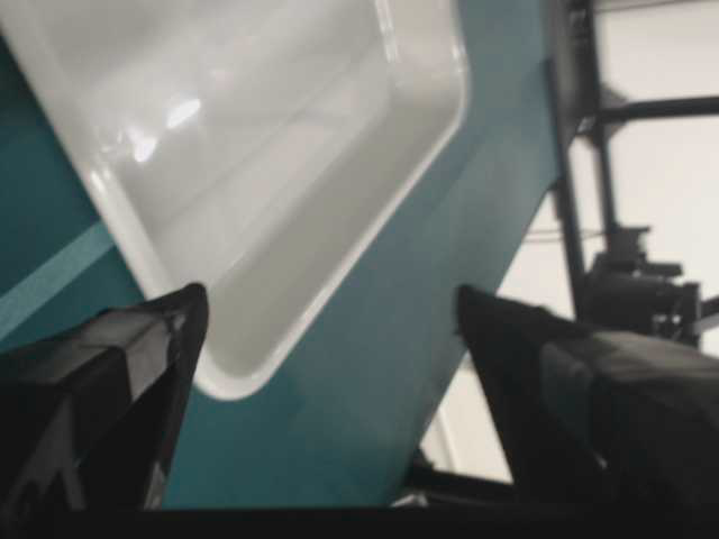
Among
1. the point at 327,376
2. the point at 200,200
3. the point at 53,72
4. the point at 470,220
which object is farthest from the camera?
the point at 470,220

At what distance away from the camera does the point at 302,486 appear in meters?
0.40

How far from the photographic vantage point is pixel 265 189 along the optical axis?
35.8 centimetres

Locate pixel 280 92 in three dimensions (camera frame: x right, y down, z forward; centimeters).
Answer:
(-3.4, -8.8, 36.4)

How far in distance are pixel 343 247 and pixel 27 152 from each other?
0.16m

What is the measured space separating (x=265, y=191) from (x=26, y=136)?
0.13 m

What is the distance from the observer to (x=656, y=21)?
1.28 m

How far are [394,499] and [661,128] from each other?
3.766ft

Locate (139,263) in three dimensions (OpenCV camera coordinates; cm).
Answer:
(-7.3, -0.1, 25.4)

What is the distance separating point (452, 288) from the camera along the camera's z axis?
0.56 metres

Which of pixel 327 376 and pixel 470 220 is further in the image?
pixel 470 220

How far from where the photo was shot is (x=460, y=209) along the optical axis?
1.836 feet

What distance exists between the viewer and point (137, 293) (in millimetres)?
297

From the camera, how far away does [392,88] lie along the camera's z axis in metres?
0.46

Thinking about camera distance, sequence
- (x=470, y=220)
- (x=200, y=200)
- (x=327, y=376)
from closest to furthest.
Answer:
(x=200, y=200)
(x=327, y=376)
(x=470, y=220)

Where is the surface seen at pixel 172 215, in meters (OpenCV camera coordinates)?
(-0.075, -0.022, 0.308)

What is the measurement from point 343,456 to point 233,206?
183 mm

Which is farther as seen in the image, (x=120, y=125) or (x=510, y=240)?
(x=510, y=240)

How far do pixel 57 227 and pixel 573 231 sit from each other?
0.66 metres

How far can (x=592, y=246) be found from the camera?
0.94m

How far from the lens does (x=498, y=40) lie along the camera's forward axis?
1.960 ft

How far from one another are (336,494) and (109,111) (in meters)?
0.27
